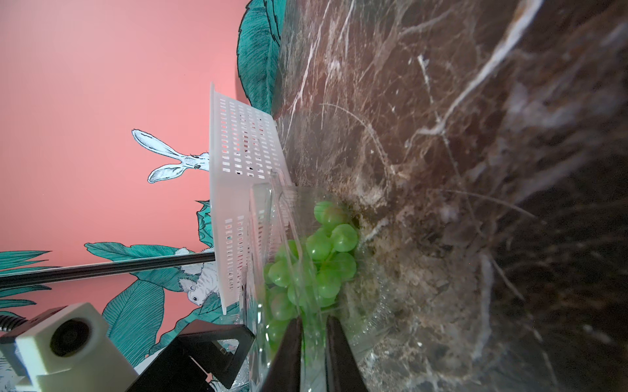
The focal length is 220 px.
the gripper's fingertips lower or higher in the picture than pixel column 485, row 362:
higher
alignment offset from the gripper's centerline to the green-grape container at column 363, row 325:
3.8 centimeters to the right / 6.2 centimeters down
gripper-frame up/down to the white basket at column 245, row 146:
1.6 centimeters up
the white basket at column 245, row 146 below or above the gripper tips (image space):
above
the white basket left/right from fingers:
9.3 centimeters to the left
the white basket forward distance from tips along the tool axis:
24.2 centimeters
